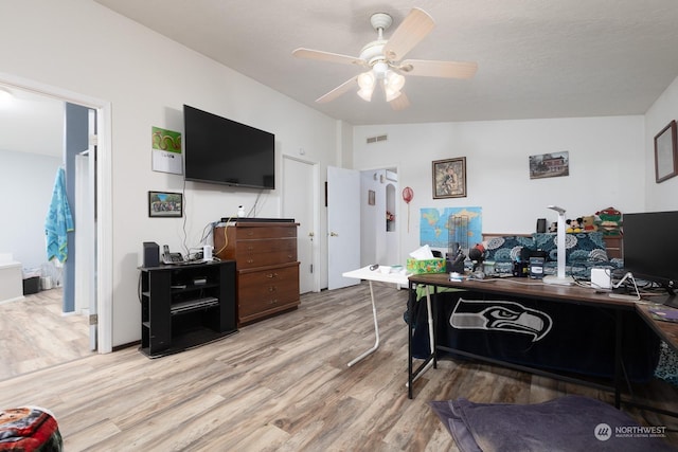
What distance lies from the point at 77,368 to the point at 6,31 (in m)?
2.55

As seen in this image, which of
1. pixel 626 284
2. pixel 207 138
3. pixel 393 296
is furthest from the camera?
pixel 393 296

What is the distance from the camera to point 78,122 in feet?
12.4

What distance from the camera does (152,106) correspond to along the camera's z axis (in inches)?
114

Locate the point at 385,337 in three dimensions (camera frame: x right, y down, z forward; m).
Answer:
(0.47, 1.12, 2.98)

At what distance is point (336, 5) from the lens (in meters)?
2.30

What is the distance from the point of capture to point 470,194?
4867mm

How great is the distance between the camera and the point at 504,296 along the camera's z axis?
2.27 meters

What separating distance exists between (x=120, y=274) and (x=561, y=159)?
5.60 metres

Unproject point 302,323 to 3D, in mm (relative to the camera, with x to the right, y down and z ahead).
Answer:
(-418, 1113, 3369)

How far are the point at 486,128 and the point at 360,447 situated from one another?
4799 millimetres

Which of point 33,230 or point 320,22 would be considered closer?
point 320,22

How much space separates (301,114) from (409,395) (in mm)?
4085

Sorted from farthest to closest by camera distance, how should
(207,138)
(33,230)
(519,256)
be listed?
(33,230) > (207,138) > (519,256)

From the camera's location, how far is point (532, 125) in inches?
174

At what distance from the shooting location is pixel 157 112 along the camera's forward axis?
293cm

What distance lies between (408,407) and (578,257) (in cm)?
319

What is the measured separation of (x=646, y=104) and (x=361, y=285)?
4542mm

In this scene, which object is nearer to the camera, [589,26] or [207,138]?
[589,26]

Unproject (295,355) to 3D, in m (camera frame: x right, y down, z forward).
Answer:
(-0.38, 1.12, 2.56)

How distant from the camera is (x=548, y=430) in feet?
4.98

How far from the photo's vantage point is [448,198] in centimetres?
504

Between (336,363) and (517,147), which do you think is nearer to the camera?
(336,363)
